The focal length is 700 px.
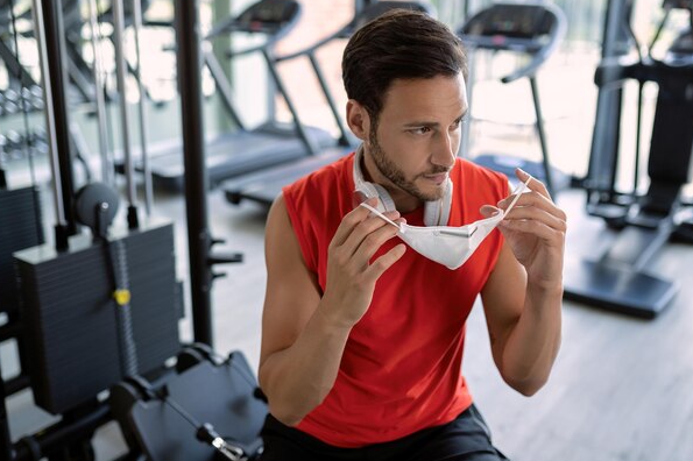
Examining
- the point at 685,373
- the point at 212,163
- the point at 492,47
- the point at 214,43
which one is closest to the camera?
the point at 685,373

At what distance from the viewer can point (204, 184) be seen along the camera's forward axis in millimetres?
2168

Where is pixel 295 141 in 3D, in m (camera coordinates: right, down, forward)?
(-0.41, -0.71, 5.56)

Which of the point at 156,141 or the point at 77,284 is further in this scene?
the point at 156,141

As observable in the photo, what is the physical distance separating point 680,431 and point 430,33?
1812 mm

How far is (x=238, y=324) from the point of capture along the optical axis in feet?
10.2

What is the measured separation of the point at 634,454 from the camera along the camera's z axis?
2253mm

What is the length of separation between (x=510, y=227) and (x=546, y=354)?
0.31m

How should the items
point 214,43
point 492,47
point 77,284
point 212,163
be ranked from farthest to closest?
point 214,43 → point 212,163 → point 492,47 → point 77,284

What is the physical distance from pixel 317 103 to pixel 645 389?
5203 mm

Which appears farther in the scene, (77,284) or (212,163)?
(212,163)

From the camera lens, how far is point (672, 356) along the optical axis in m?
2.85

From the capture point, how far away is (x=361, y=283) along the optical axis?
113cm

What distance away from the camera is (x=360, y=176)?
4.45ft

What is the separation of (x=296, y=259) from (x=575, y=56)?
4.61 meters

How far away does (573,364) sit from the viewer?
2.81 meters

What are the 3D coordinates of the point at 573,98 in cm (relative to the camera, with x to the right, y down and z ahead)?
(179, -104, 553)

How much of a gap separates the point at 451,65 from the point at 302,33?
571cm

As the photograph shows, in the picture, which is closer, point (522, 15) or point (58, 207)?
point (58, 207)

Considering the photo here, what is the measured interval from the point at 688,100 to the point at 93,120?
166 inches

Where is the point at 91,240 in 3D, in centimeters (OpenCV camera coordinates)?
(-71, 3, 197)

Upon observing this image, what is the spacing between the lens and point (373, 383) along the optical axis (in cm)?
140

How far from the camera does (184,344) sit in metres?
2.47
